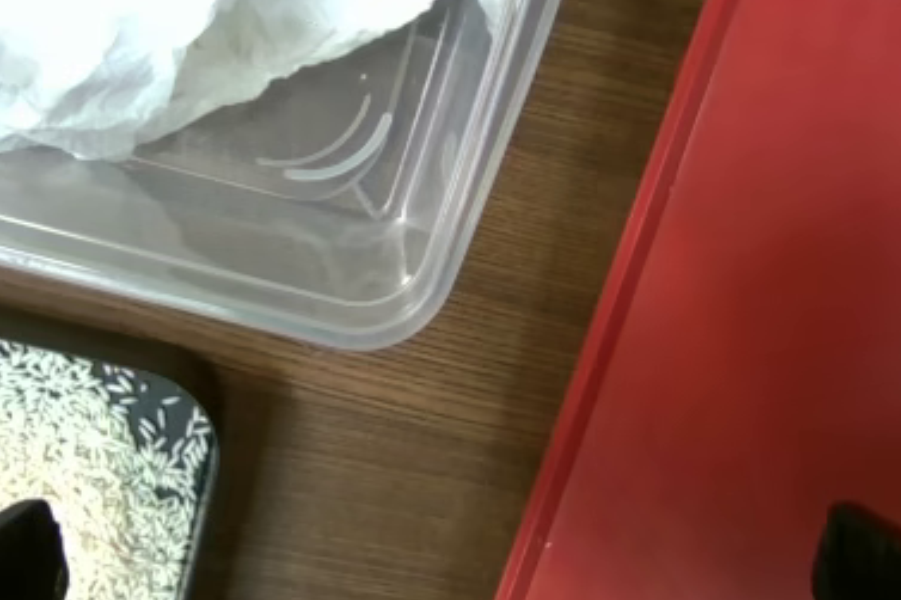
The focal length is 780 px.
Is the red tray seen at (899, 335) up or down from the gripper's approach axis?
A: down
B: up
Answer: A
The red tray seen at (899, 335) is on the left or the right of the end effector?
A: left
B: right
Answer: B
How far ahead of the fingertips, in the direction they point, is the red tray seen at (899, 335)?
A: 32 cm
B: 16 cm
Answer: B
